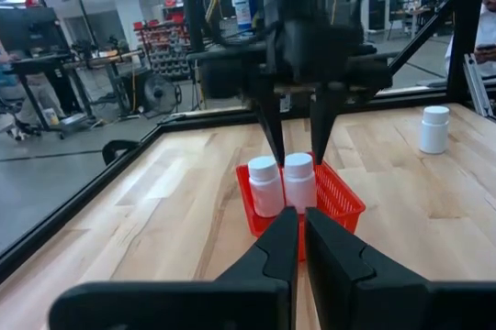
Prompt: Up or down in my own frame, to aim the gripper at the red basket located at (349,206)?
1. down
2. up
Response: 1

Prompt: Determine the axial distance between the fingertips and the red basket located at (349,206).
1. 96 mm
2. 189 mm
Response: 2

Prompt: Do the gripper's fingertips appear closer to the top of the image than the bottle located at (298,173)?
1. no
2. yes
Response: 1

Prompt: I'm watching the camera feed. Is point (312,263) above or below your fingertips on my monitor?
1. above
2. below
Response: 2

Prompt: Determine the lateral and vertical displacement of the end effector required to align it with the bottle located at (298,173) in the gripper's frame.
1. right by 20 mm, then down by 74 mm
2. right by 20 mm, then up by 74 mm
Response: 1

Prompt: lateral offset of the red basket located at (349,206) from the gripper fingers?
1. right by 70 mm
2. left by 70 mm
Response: 1

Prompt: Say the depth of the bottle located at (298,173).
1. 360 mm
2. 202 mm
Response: 1

